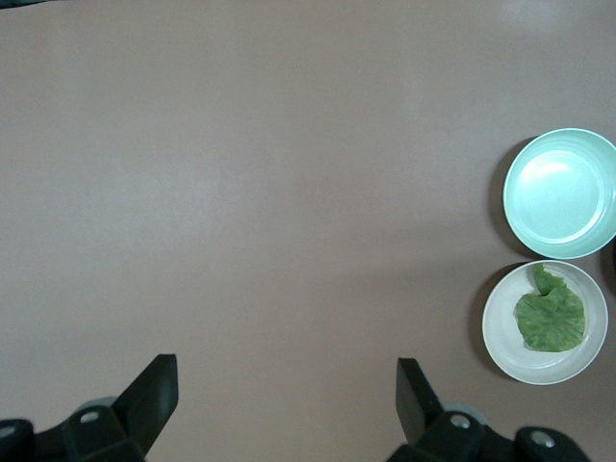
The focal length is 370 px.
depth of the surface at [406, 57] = 22.2 in
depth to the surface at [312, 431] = 23.6 in
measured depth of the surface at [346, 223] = 22.8 in
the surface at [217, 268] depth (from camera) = 22.8 in
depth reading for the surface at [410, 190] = 22.8 in
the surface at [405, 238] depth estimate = 22.9 in
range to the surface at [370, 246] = 22.9 in
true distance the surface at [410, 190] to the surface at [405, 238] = 3.0 in
